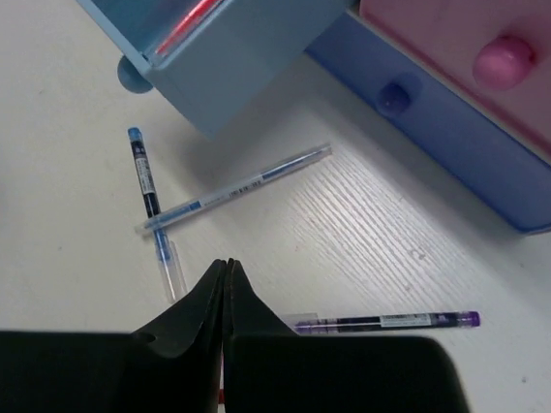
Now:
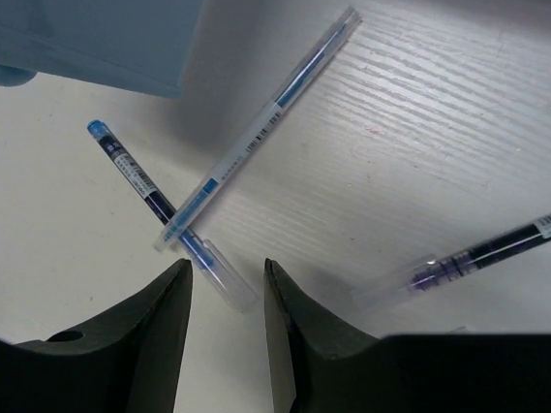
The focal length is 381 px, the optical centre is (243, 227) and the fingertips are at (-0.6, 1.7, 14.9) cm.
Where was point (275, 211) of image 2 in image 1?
[228, 243]
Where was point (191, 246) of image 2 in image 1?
[159, 241]
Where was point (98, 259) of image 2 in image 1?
[83, 220]
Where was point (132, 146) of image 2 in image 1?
[152, 156]
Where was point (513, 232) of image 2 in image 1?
[366, 317]
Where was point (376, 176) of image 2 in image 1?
[301, 249]
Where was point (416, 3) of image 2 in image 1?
[366, 159]
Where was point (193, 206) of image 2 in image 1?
[176, 213]
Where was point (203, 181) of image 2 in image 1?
[191, 201]
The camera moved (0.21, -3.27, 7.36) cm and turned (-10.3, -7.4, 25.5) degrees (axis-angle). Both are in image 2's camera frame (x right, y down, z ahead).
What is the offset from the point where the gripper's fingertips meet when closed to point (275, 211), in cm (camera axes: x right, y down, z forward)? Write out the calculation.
Match in image 1: (228, 243)
Lens distortion: small
Corrected for the turn = (228, 243) rotated by (10.3, 7.4, -25.5) degrees = (269, 170)
Shift in y = 170 − 211 = -41 px
Pixels from centre = 170 − 227 = -57 px
Depth = (focal length × move down − pixels from centre × move ahead) ÷ shift = (381 × (-3.27) − (-57) × 7.36) ÷ (-41) = (-1245.87 − (-419.52)) ÷ (-41) = -826.35 ÷ (-41) = 20.2 cm
Right of the camera = (x − centre x) × depth ÷ focal length = (275 − 243) × 20.2 ÷ 381 = 1.7 cm
Down from the camera = (y − centre y) × depth ÷ focal length = (211 − 227) × 20.2 ÷ 381 = -0.8 cm
Offset = (right, down, depth) − fingertips = (1.7, -0.8, 20.2) − (-0.6, 1.7, 14.9) = (2.3, -2.5, 5.3) cm
Between the fingers? no
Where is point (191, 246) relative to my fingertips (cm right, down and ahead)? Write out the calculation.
Match in image 1: (159, 241)
Lens distortion: small
Corrected for the turn = (159, 241) rotated by (10.3, 7.4, -25.5) degrees = (207, 198)
Shift in y = 198 − 246 = -48 px
Pixels from centre = 198 − 227 = -29 px
Depth = (focal length × move down − pixels from centre × move ahead) ÷ shift = (381 × (-3.27) − (-29) × 7.36) ÷ (-48) = (-1245.87 − (-213.44)) ÷ (-48) = -1032.43 ÷ (-48) = 21.5 cm
Right of the camera = (x − centre x) × depth ÷ focal length = (191 − 243) × 21.5 ÷ 381 = -2.9 cm
Down from the camera = (y − centre y) × depth ÷ focal length = (246 − 227) × 21.5 ÷ 381 = 1.1 cm
Offset = (right, down, depth) − fingertips = (-2.9, 1.1, 21.5) − (-0.6, 1.7, 14.9) = (-2.3, -0.6, 6.6) cm
Between the fingers? no
